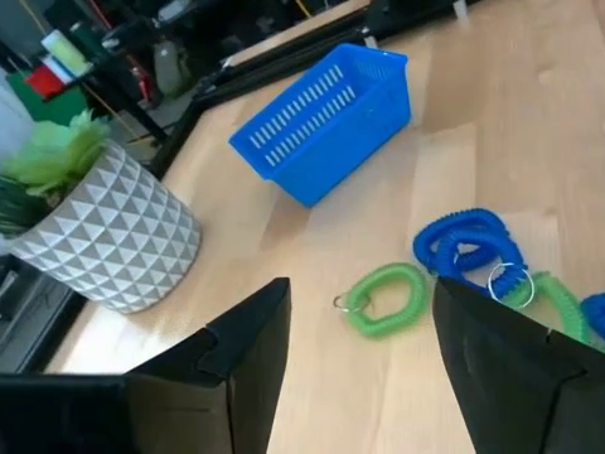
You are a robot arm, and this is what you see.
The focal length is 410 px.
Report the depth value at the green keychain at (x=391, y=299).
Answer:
approximately 263 millimetres
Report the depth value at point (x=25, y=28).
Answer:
approximately 3379 millimetres
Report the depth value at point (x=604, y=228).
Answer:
approximately 216 millimetres
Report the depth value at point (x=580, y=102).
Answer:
approximately 282 millimetres
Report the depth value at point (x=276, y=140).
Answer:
approximately 424 millimetres
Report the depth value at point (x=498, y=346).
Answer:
approximately 69 millimetres
